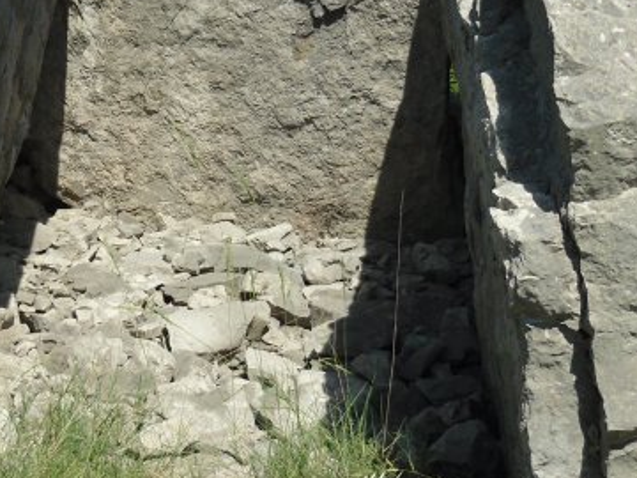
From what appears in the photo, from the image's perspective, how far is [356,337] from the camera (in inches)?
184

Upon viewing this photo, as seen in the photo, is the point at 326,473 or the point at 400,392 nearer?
the point at 326,473

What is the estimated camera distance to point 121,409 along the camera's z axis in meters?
3.87

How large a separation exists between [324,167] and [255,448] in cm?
181

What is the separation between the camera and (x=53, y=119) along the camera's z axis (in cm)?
545

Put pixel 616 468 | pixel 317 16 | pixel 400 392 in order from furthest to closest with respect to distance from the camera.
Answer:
pixel 317 16
pixel 400 392
pixel 616 468

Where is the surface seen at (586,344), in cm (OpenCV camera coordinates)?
(59, 23, 298)

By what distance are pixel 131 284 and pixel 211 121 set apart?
0.85 m

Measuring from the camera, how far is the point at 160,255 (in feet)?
17.0

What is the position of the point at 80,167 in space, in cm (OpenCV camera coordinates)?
(-102, -31, 550)

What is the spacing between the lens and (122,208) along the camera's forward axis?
217 inches

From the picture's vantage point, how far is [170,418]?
4017 millimetres

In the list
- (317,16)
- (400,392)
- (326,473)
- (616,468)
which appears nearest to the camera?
(616,468)

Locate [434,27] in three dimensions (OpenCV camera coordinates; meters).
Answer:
(0.45, -0.84, 5.19)

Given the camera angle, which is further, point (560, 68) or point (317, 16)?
point (317, 16)

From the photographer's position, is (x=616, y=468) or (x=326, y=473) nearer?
(x=616, y=468)

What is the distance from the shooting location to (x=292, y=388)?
4180 mm

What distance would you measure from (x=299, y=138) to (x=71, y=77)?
999 mm

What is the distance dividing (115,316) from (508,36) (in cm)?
191

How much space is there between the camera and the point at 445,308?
4801 mm

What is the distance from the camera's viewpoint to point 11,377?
434 cm

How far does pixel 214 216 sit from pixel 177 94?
537mm

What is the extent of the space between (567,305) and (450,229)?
246 centimetres
